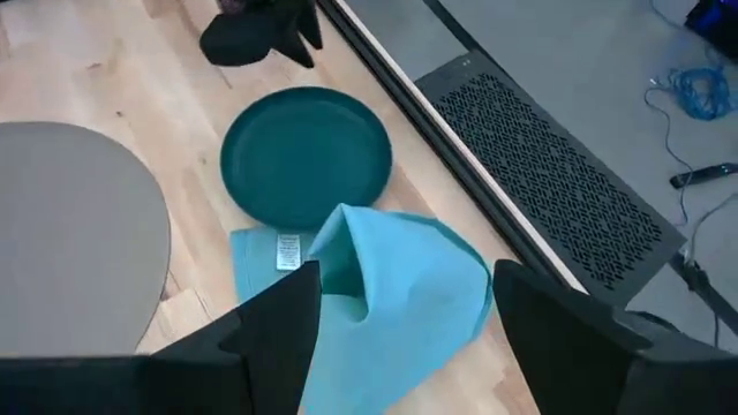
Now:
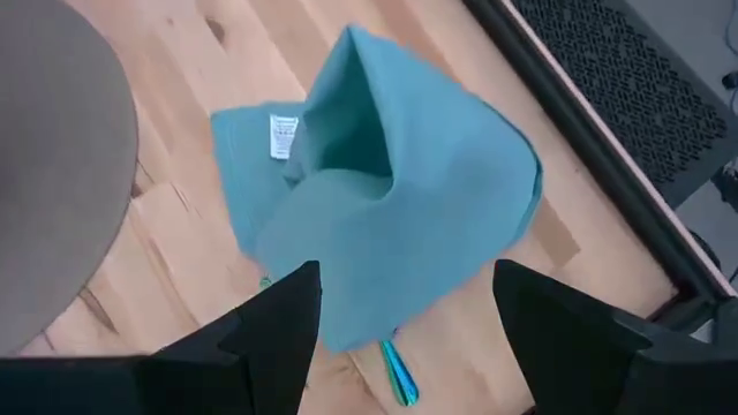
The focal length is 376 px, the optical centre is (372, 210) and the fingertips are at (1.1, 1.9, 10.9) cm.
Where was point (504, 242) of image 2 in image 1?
[463, 340]
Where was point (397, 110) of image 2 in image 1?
[372, 260]
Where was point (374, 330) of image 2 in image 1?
[360, 413]
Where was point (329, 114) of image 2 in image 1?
[325, 256]
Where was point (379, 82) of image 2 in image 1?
[360, 242]
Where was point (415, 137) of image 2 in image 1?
[384, 276]
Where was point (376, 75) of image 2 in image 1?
[358, 237]
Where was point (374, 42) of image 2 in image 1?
[358, 214]
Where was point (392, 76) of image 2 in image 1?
[369, 236]
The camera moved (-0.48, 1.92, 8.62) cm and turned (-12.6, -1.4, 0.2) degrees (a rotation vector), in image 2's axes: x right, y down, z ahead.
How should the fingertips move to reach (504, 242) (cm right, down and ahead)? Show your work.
Match in image 1: (463, 340)
Lens distortion: small
Without the rotation = (463, 340) rotated by (12.6, 1.4, -0.2) degrees = (468, 253)
Disparity in x = 468 - 504 = -36 px
Pixels from centre = 468 - 372 = 96 px
Depth = (focal length × move right - pixels from centre × move ahead) / disparity = (376 × (-0.48) - 96 × 8.62) / (-36) = (-180.48 - 827.52) / (-36) = -1008 / (-36) = 28.0 cm
Right of the camera = (x - centre x) × depth / focal length = (504 - 372) × 28.0 / 376 = 9.8 cm
Down from the camera = (y - centre y) × depth / focal length = (242 - 210) × 28.0 / 376 = 2.4 cm
Offset = (right, down, depth) - fingertips = (9.8, 2.4, 28.0) - (1.1, 1.9, 10.9) = (8.7, 0.5, 17.1) cm
Between the fingers? no
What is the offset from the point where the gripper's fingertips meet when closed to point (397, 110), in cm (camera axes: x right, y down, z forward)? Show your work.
Match in image 1: (372, 260)
Lens distortion: small
Without the rotation = (372, 260) rotated by (12.6, 1.4, -0.2) degrees = (381, 177)
Disparity in y = 177 - 110 = 67 px
Pixels from centre = 177 - 210 = -33 px
Depth = (focal length × move down - pixels from centre × move ahead) / disparity = (376 × 1.92 - (-33) × 8.62) / 67 = (721.92 - (-284.46)) / 67 = 1006.38 / 67 = 15.0 cm
Right of the camera = (x - centre x) × depth / focal length = (397 - 372) × 15.0 / 376 = 1.0 cm
Down from the camera = (y - centre y) × depth / focal length = (110 - 210) × 15.0 / 376 = -4.0 cm
Offset = (right, down, depth) - fingertips = (1.0, -4.0, 15.0) - (1.1, 1.9, 10.9) = (-0.1, -5.9, 4.1) cm
Between the fingers? no
